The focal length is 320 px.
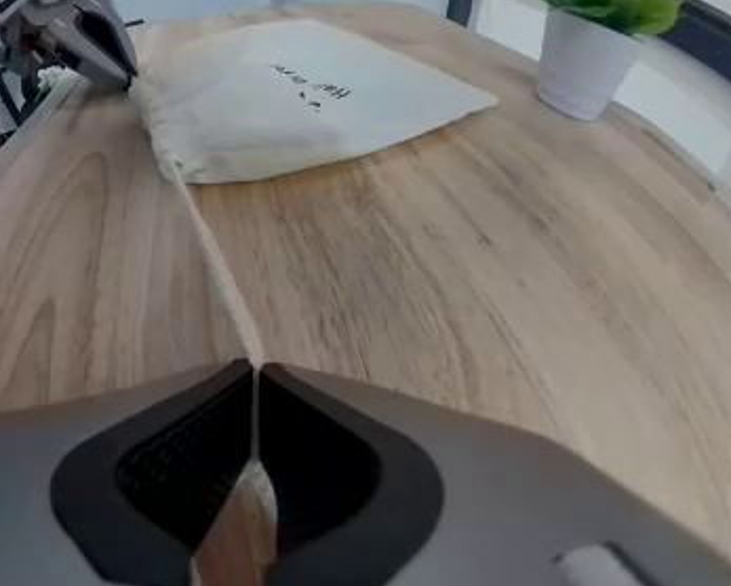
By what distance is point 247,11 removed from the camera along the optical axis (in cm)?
43.8

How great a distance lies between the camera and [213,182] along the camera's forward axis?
0.160m

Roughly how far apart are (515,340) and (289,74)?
276 mm

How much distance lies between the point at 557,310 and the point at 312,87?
24.1 centimetres

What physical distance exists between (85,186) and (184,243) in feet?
0.315

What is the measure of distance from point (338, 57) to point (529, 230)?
0.263 meters

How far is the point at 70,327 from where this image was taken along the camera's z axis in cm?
9.9

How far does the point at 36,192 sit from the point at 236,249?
6.17 inches

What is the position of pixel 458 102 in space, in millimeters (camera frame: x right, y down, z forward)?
(91, -162, 259)

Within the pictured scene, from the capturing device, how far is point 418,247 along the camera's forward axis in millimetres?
162

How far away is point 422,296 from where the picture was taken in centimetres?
14.7

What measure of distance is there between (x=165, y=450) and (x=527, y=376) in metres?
0.131

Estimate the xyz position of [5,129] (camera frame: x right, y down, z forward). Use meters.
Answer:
(-1.722, -0.727, 0.769)

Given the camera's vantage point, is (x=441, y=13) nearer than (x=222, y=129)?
No

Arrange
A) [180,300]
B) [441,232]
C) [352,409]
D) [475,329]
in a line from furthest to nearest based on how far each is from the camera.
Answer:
[441,232]
[475,329]
[180,300]
[352,409]

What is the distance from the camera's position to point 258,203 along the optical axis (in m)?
0.159

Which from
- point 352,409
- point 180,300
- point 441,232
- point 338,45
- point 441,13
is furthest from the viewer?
point 441,13

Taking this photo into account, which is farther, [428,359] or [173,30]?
[173,30]

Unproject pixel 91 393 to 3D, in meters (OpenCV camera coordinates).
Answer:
(-0.095, 0.043, 0.090)

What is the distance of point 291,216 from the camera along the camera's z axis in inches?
6.23

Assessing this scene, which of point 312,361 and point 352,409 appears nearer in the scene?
point 352,409

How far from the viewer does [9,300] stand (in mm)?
94

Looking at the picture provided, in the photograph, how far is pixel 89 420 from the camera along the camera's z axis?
0.184 feet
